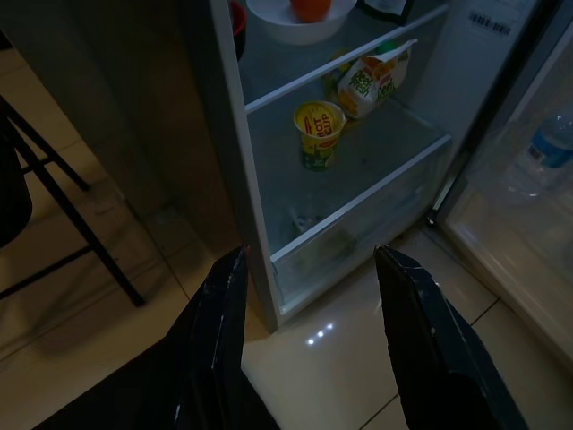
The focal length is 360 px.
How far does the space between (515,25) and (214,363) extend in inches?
26.32

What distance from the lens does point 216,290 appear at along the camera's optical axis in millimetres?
83

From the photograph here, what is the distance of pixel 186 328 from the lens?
0.074 m

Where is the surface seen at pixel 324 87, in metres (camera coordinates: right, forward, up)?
(0.069, 0.643, 0.231)

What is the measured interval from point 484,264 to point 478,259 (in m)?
0.018

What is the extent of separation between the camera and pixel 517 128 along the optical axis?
58.6 cm

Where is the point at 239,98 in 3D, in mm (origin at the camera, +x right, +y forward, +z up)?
(-39, 305, 100)

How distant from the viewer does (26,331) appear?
3.051 ft

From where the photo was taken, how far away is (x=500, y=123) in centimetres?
61.5

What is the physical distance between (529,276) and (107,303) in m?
1.012

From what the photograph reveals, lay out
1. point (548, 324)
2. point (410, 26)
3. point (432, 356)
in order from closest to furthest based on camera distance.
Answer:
point (432, 356), point (410, 26), point (548, 324)

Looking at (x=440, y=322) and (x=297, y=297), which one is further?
(x=297, y=297)

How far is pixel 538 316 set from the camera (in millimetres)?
768

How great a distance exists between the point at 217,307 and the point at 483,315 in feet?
3.033

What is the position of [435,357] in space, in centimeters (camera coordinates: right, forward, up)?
(2.9, 6.9, -2.7)

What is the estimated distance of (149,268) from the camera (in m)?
1.003

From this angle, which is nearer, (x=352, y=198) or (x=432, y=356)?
(x=432, y=356)

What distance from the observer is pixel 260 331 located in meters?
0.856

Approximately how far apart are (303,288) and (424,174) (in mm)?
366

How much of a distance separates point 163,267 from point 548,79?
36.55 inches

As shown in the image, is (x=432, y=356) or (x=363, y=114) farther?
(x=363, y=114)

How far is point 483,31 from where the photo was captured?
57.7cm

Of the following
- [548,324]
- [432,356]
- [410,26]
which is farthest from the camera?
[548,324]
